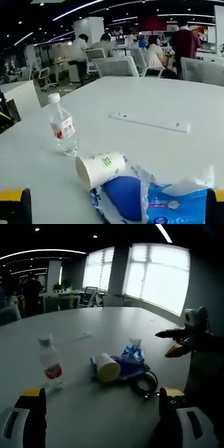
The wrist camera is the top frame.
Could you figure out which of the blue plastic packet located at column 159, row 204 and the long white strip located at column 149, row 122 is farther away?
the long white strip
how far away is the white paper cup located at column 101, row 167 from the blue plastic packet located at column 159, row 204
about 121 millimeters
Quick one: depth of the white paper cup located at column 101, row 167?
about 256 millimeters
